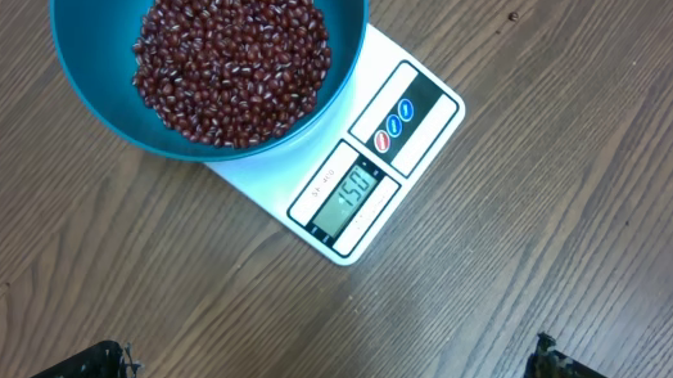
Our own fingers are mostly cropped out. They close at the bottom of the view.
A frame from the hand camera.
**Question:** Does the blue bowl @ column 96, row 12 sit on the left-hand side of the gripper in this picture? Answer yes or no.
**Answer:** Yes

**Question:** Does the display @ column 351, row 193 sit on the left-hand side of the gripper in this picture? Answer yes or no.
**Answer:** No

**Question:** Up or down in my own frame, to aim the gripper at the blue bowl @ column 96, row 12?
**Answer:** Up

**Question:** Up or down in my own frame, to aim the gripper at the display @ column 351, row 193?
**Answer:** Down

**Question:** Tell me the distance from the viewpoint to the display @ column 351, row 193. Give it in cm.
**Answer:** About 30.1 centimeters

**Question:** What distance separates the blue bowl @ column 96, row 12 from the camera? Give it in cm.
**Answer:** About 24.5 centimeters

